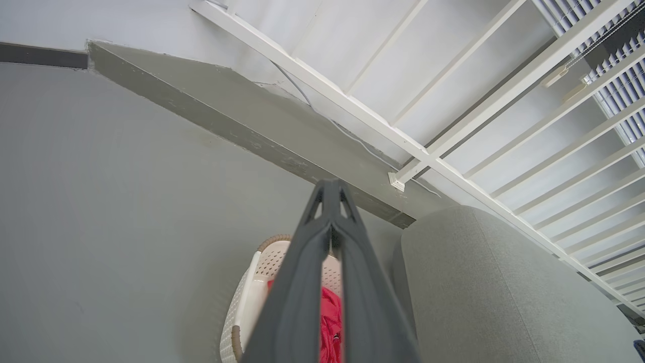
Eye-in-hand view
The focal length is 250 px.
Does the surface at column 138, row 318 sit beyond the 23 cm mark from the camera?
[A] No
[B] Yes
[B] Yes
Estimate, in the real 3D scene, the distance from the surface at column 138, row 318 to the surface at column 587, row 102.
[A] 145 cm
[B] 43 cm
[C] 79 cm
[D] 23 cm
[A] 145 cm
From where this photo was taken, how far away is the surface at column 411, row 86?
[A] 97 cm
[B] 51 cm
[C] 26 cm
[A] 97 cm
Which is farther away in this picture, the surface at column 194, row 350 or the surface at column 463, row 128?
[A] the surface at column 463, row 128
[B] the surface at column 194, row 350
[A] the surface at column 463, row 128
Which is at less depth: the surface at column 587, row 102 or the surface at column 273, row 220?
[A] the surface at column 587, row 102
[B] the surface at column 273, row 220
[B] the surface at column 273, row 220
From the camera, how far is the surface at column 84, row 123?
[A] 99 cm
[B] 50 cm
[B] 50 cm
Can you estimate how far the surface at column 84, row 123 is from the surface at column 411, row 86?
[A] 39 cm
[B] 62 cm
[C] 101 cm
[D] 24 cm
[C] 101 cm
